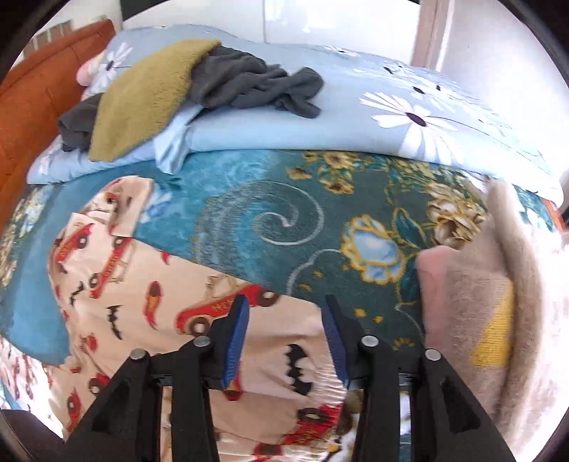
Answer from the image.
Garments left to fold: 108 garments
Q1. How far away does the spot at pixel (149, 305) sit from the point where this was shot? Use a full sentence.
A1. The distance between the lens and the spot at pixel (149, 305) is 19.4 centimetres.

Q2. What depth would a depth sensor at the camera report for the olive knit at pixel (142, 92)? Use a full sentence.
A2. From the lens, the olive knit at pixel (142, 92) is about 23.9 centimetres away.

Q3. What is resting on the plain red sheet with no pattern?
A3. The sheet isn't plain red; it is teal with a floral pattern, and a cream printed fabric is lying on it.

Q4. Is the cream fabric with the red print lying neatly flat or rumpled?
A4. It is rumpled, with creases and folds in it.

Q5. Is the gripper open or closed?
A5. The gripper is open, with a gap between its two fingers.

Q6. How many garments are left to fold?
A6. There are 108 garments left to fold.

